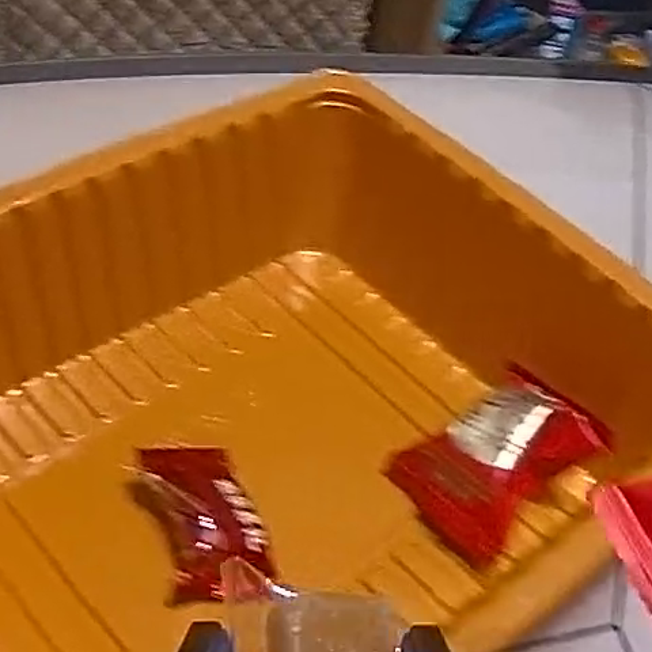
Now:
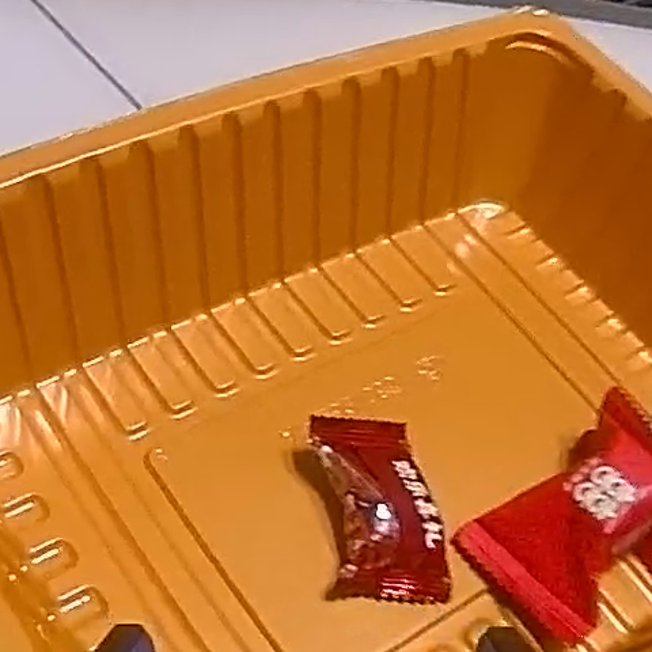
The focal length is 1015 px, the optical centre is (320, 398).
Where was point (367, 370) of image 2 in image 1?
[195, 406]
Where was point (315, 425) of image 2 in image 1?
[144, 457]
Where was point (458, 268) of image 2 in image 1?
[282, 311]
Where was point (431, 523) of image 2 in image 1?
[253, 530]
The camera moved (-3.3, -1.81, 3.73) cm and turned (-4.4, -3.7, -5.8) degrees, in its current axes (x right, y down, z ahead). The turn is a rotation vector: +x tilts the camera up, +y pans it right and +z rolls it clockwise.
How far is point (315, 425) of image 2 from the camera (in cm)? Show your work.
Same point in image 1: (144, 457)
Lens distortion: small
With the camera's turn undone = (144, 457) rotated by (4.4, 3.7, 5.8) degrees = (210, 364)
Shift in x = 210 - 315 = -105 px
Pixels from centre = 210 - 320 = -110 px
Depth = (focal length * move right - pixels from centre * move ahead) / shift = (1015 * (-3.3) - (-110) * 3.73) / (-105) = (-3349.5 - (-410.3)) / (-105) = -2939.2 / (-105) = 28.0 cm
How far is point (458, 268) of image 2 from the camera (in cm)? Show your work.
Same point in image 1: (282, 311)
Lens distortion: small
With the camera's turn undone = (282, 311) rotated by (4.4, 3.7, 5.8) degrees = (360, 232)
Shift in x = 360 - 458 = -98 px
Pixels from centre = 360 - 320 = 40 px
Depth = (focal length * move right - pixels from centre * move ahead) / shift = (1015 * (-3.3) - 40 * 3.73) / (-98) = (-3349.5 - 149.2) / (-98) = -3498.7 / (-98) = 35.7 cm
